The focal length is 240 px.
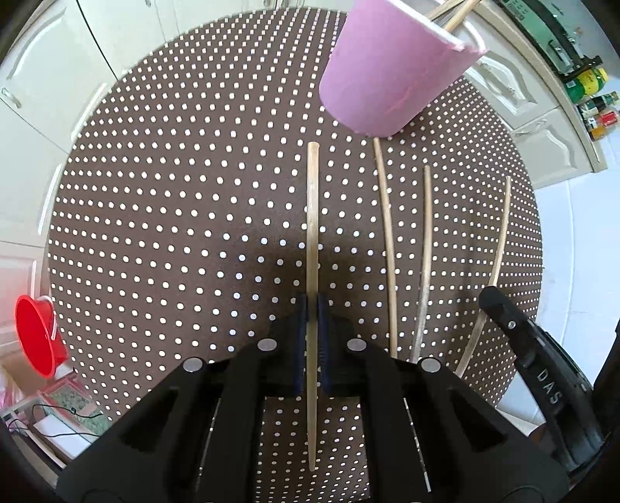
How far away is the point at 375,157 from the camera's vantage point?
15.5cm

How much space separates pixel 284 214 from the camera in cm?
13.5

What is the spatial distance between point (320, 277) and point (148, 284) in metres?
0.101

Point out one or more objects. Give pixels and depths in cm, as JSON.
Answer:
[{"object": "dotted brown tablecloth", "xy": [174, 233], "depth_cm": 12.0}]

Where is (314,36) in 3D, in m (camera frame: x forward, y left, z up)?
(0.163, -0.002, 0.188)

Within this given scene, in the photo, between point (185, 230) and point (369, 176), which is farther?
point (369, 176)

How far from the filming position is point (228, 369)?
63mm

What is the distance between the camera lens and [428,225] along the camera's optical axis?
0.512 feet

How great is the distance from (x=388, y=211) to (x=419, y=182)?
0.129 feet

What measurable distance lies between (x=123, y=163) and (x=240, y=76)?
10.4 centimetres

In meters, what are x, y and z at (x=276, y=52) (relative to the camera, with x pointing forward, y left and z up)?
(0.151, 0.029, 0.154)

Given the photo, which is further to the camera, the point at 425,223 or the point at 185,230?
the point at 425,223

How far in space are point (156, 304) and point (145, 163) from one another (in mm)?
87

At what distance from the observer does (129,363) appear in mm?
100

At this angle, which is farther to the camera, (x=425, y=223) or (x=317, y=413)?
(x=425, y=223)

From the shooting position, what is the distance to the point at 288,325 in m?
0.091

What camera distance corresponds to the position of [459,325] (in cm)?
15.5

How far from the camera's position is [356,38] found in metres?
0.088
